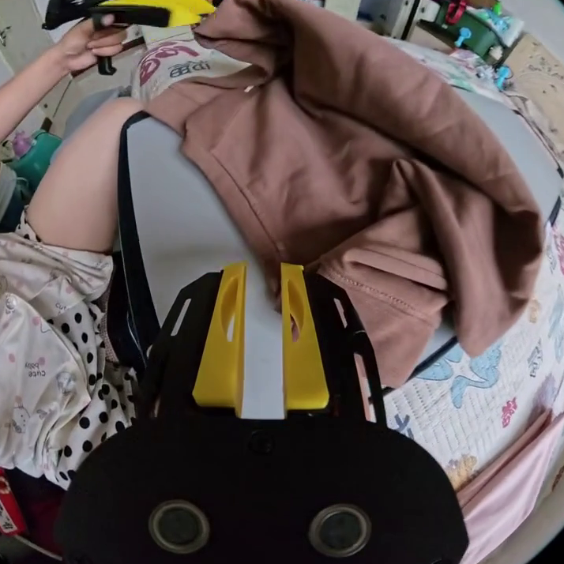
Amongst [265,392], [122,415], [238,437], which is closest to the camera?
[238,437]

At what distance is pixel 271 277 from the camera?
24.1 cm

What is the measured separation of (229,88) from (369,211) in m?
0.347

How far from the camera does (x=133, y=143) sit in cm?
28.5

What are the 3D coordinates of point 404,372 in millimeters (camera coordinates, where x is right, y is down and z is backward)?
(138, 102, -221)

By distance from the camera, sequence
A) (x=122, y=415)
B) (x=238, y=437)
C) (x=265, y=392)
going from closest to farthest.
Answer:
(x=238, y=437) < (x=265, y=392) < (x=122, y=415)

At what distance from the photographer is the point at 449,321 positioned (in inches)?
10.12

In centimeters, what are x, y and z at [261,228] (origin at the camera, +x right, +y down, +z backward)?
(-2.5, -6.3, -25.9)

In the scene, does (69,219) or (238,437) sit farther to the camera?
(69,219)

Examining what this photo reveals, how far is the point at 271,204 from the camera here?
0.874ft

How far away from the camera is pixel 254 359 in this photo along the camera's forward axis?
0.224 metres

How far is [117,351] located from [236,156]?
0.486 meters

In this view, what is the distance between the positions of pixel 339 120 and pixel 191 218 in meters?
0.269

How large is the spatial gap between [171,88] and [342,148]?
1.231 feet

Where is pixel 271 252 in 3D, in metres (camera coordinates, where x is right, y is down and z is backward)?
(-0.012, -0.034, -0.252)

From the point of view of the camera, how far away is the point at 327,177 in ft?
0.916

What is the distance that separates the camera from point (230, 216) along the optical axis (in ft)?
0.859

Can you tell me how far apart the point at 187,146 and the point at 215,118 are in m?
0.073

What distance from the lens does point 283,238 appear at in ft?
0.846

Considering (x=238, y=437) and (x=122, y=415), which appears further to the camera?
(x=122, y=415)

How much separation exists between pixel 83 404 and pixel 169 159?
428 mm

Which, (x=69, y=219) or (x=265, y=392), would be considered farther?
(x=69, y=219)

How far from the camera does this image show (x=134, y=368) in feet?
1.364
